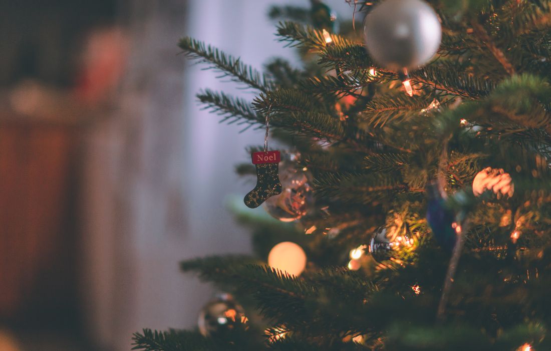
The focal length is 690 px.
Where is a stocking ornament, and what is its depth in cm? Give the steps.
Location: (264, 174)
Opposite edges: (260, 204), (271, 106)
Apparent size = √((271 − 260)² + (204 − 106)²) = 99 px
Real size ≈ 9.2 cm
Distance from the camera = focal length × real size / apparent size = 690 × 9.2 / 99 = 64.1 cm
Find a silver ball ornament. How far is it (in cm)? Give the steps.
Location: (222, 318)
Opposite edges: (197, 323), (244, 313)
Apparent size = √((244 − 197)² + (323 − 313)²) = 48 px
Real size ≈ 5.3 cm
Distance from the camera = focal length × real size / apparent size = 690 × 5.3 / 48 = 76.2 cm
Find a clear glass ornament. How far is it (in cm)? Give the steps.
Location: (291, 193)
Opposite edges: (285, 221), (295, 158)
Apparent size = √((295 − 285)² + (221 − 158)²) = 64 px
Real size ≈ 6.5 cm
Distance from the camera = focal length × real size / apparent size = 690 × 6.5 / 64 = 70.1 cm
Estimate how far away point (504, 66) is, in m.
0.575
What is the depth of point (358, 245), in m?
0.693
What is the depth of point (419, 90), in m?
0.616
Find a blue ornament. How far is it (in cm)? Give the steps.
Location: (441, 218)
Opposite edges: (431, 182), (451, 250)
Apparent size = √((451 − 431)² + (250 − 182)²) = 71 px
Real size ≈ 5.6 cm
Distance from the camera = focal length × real size / apparent size = 690 × 5.6 / 71 = 54.4 cm
